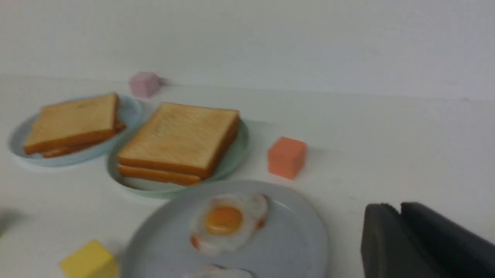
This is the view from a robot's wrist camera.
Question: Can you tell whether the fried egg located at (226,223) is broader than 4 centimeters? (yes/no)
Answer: yes

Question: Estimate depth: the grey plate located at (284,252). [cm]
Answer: 33.3 centimeters.

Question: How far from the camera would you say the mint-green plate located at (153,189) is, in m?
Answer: Around 0.423 meters.

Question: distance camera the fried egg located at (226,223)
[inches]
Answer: Around 13.9 inches.

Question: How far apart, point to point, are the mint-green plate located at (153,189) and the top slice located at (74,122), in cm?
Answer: Approximately 17.9 centimeters.

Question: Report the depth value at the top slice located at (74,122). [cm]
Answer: Roughly 50.3 centimeters.

